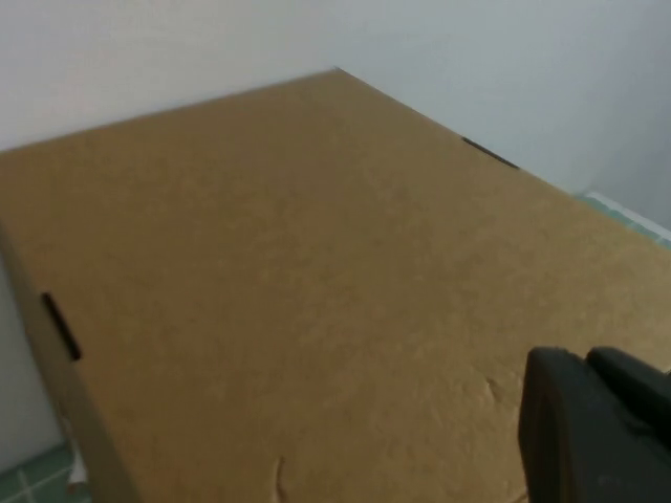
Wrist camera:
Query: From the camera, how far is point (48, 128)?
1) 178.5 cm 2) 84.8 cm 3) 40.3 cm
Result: 3
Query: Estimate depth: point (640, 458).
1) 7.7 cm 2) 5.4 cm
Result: 1
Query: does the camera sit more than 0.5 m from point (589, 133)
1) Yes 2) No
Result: 1
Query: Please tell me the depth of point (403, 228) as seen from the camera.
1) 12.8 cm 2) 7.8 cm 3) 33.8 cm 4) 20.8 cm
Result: 3
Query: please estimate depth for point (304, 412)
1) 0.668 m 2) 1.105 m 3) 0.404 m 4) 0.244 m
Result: 4
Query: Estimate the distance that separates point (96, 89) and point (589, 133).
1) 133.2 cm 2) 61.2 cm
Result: 2
